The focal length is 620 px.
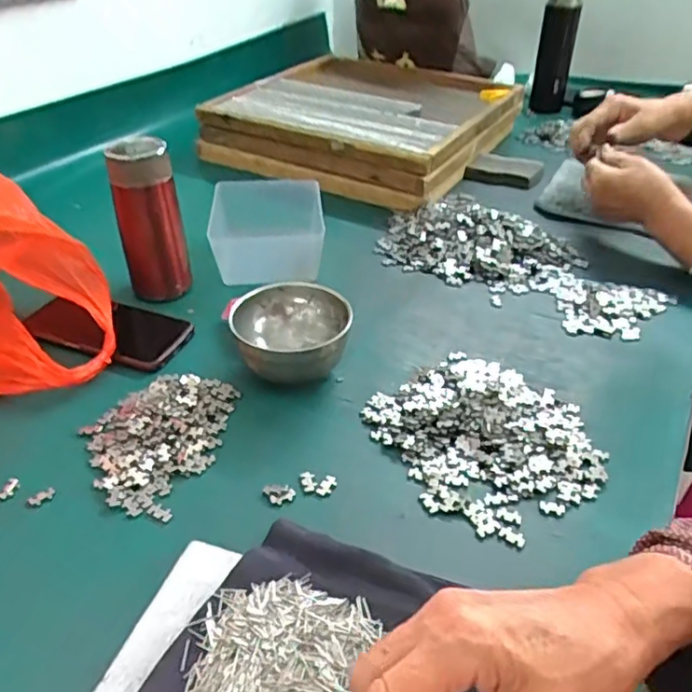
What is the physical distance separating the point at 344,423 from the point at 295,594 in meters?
0.170

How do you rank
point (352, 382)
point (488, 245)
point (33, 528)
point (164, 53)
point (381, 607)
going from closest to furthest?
point (381, 607) → point (33, 528) → point (352, 382) → point (488, 245) → point (164, 53)

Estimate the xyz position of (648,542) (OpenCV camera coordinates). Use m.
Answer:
(0.155, 0.101, 0.316)

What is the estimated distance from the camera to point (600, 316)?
639 mm

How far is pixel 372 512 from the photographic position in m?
0.455

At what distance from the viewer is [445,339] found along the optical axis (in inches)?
24.23

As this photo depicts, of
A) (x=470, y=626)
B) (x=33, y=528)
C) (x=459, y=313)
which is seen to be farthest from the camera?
(x=459, y=313)

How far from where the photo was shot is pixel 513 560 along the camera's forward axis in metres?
0.425

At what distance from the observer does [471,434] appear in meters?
0.504

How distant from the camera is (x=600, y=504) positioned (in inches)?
18.18

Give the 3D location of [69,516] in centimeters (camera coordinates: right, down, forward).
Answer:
(-20.2, 12.4, 44.9)

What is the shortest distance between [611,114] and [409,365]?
447mm

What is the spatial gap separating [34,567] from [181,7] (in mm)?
940

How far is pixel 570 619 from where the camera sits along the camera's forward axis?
10.37 inches

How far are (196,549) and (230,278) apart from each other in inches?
13.76

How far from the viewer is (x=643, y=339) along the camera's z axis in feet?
2.028

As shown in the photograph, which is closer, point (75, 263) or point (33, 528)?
point (33, 528)

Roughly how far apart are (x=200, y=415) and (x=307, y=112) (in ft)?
1.810

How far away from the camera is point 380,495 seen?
466 mm

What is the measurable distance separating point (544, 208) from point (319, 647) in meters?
0.647

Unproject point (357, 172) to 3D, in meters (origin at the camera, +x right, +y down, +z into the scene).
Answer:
(0.016, -0.235, 0.833)

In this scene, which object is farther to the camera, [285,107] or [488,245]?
[285,107]

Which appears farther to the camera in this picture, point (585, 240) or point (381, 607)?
point (585, 240)
